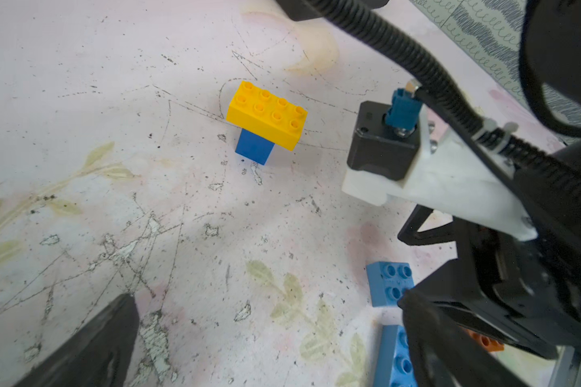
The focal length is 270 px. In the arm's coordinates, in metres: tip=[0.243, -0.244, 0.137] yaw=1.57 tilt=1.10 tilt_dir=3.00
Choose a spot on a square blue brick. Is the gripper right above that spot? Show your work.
Square blue brick: pixel (389, 276)
Where the gripper would land: (224, 333)
Error right in the image ≈ 0.130 m
Error up in the image ≈ 0.038 m
Image right, in the arm's axes = (cos(yaw), sin(yaw)) = (cos(1.57), sin(1.57)) = (0.001, 1.000)
Image up, in the arm's axes = (-sin(yaw), cos(yaw)) = (-1.000, 0.001)
Move = error right × image right + error up × image up = 0.130 × (0.001, 1.000) + 0.038 × (-1.000, 0.001) = (-0.038, 0.130) m
Goal = tip + move = (0.243, -0.244) + (-0.038, 0.130) = (0.205, -0.114) m
Distance to move = √((-0.038)² + 0.130²) = 0.135 m
Lined up (within 0.02 m)? 0.135 ≥ 0.02, so no
